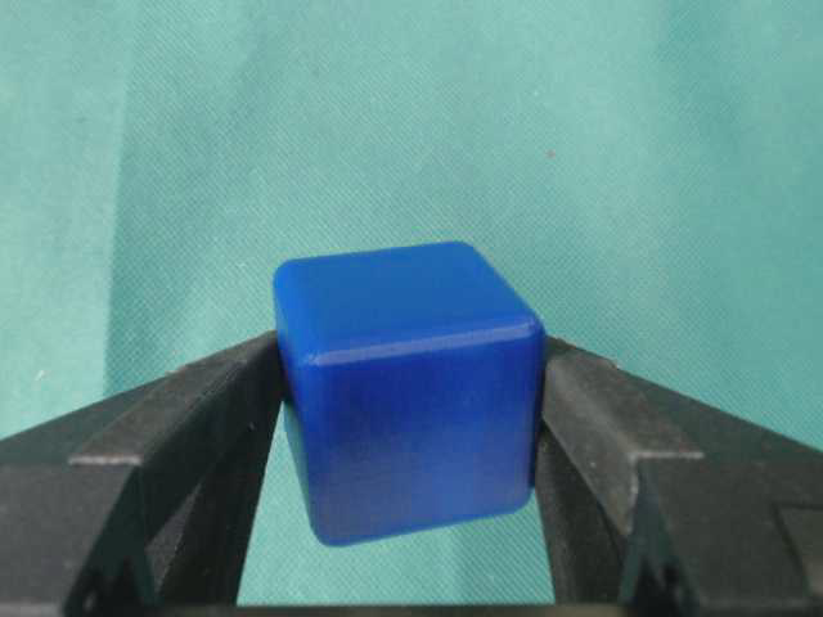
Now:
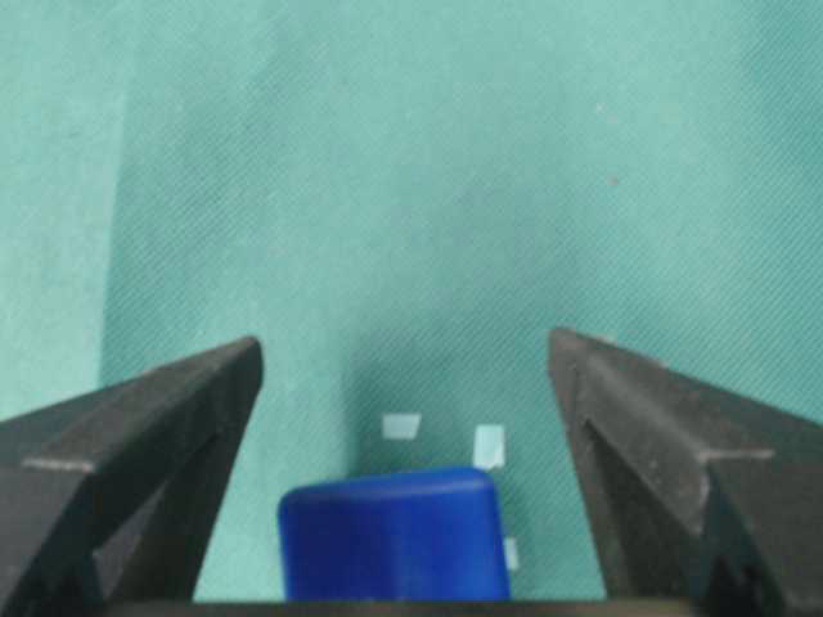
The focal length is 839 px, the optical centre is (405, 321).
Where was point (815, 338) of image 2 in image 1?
[721, 286]
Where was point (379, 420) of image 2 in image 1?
moved
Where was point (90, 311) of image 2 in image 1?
[98, 273]
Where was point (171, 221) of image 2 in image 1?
[168, 194]
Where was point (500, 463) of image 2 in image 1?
moved
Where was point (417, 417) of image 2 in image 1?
moved
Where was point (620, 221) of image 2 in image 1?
[555, 189]
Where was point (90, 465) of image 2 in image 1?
on the gripper
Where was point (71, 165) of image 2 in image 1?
[78, 146]
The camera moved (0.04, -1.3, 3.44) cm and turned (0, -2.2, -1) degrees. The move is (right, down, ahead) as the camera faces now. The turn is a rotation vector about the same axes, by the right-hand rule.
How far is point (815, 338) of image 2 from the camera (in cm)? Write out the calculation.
In image 1: (721, 286)
Lens distortion: small
With the camera's turn undone = (721, 286) rotated by (0, 2.2, 1) degrees = (759, 291)
Parallax in x = 759 - 815 = -56 px
Pixels from centre = 759 - 405 = 354 px
Depth = (focal length · move right - pixels from centre · move ahead) / parallax = (839 · 0.04 - 354 · 3.44) / (-56) = (33.56 - 1217.76) / (-56) = -1184.2 / (-56) = 21.1 cm
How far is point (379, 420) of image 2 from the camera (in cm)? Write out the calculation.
In image 1: it moved, so can't triangulate
Estimated depth ≈ 20.1 cm
